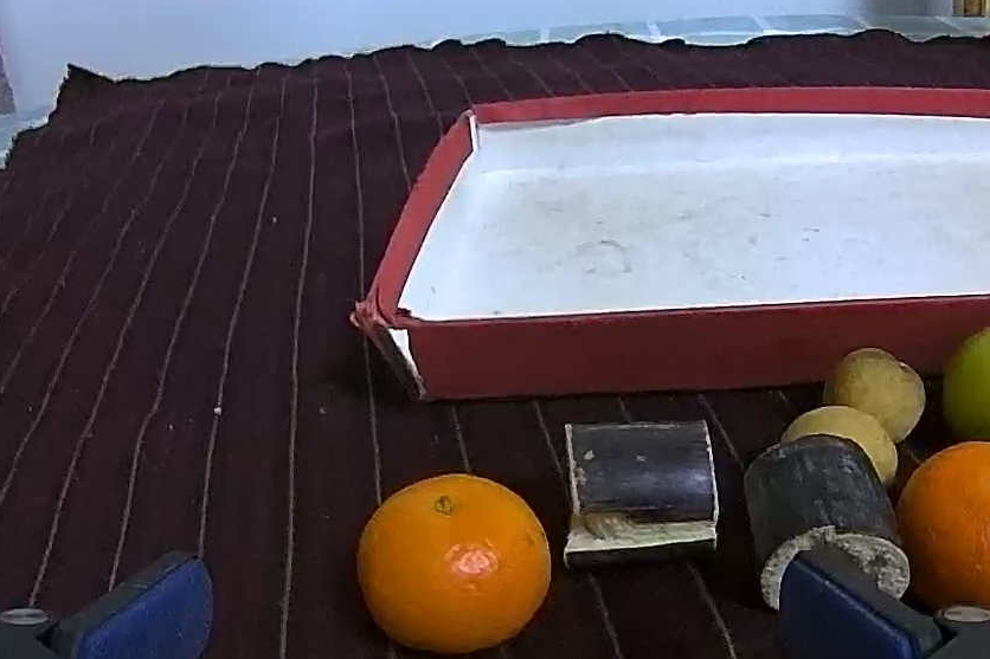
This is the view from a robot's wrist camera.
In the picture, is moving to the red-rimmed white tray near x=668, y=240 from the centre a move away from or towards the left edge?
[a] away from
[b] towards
a
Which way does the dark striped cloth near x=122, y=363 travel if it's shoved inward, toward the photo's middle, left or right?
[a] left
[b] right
b
